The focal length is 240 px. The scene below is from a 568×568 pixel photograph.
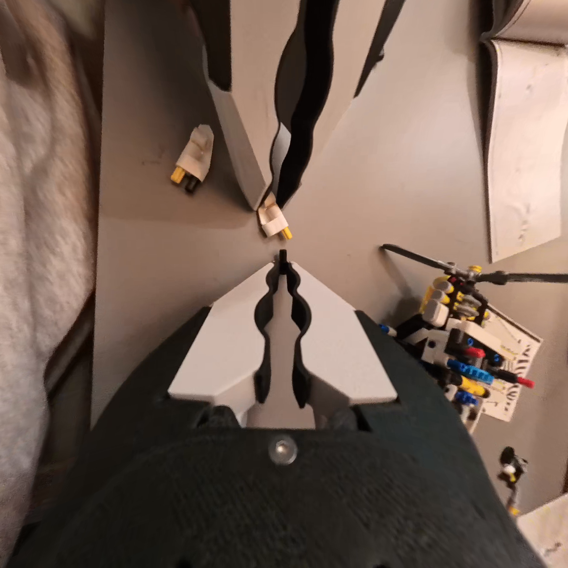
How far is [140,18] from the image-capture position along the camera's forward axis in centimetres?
11.8

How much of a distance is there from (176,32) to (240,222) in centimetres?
10.0

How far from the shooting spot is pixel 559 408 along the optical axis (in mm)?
323

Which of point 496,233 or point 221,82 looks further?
point 496,233

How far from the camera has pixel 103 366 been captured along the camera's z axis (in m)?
0.126

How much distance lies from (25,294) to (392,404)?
137 mm

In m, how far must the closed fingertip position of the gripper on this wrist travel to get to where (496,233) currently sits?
0.227

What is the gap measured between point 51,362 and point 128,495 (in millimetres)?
122

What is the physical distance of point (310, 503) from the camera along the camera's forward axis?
1.68 inches

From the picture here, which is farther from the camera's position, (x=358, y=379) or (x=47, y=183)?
(x=47, y=183)

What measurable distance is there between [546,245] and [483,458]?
0.251m

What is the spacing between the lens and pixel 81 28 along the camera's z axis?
0.116 meters

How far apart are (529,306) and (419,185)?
21.5 centimetres

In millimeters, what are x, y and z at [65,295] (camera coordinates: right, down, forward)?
(-106, 6, 116)

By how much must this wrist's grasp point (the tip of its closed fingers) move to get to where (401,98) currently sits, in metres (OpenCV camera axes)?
(0.088, -0.125, 0.027)

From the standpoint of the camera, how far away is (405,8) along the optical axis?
17.2 cm

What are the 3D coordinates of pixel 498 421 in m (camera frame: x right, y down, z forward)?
(0.245, 0.157, 0.272)

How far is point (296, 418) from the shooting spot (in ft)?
0.570

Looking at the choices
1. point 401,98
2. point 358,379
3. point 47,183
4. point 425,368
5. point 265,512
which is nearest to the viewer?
point 265,512

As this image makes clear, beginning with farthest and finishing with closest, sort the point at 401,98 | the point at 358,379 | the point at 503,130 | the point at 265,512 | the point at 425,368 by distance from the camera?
the point at 503,130 > the point at 401,98 > the point at 425,368 > the point at 358,379 > the point at 265,512

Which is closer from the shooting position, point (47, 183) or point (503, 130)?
point (47, 183)

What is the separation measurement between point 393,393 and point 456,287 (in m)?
0.138

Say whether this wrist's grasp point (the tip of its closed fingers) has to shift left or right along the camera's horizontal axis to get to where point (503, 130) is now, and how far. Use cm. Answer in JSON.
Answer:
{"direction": "right", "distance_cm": 20.0}

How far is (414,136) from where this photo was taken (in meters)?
0.187

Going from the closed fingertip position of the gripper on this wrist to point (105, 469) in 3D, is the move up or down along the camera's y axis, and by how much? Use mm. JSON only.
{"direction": "down", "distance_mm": 53}

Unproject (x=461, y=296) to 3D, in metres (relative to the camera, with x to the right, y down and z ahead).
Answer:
(0.125, 0.009, 0.168)

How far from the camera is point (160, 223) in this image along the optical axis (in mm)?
130
